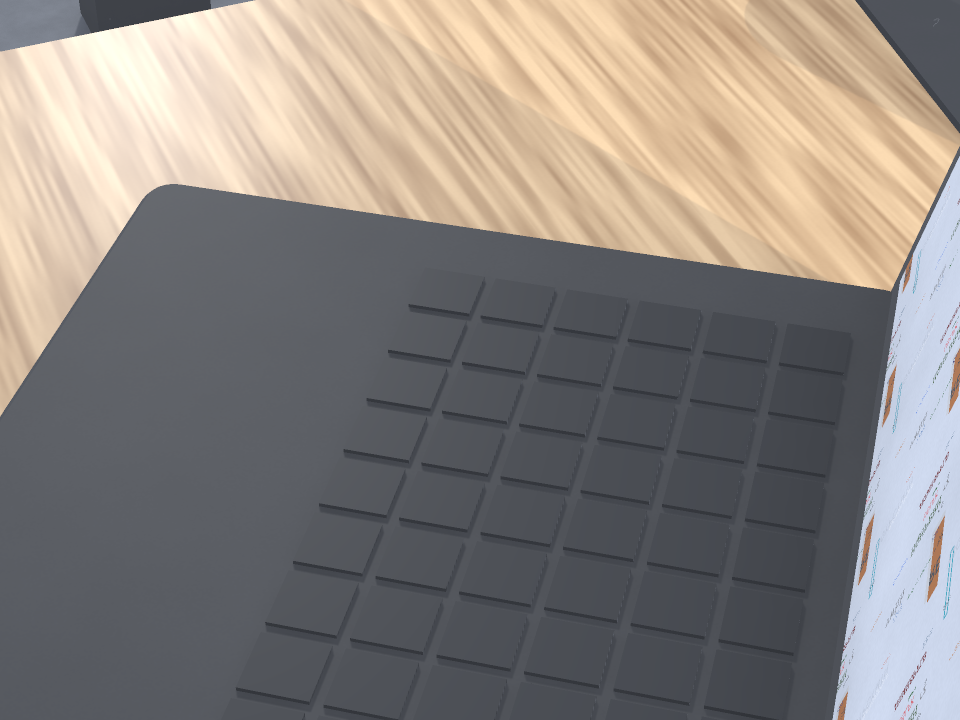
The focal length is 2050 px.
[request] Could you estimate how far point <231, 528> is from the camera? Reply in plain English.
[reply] I'd estimate 18.3 inches.
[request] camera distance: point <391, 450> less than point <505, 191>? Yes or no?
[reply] Yes.
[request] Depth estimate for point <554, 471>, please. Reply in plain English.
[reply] I'd say 18.8 inches.
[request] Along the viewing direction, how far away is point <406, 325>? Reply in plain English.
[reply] 20.4 inches from the camera.
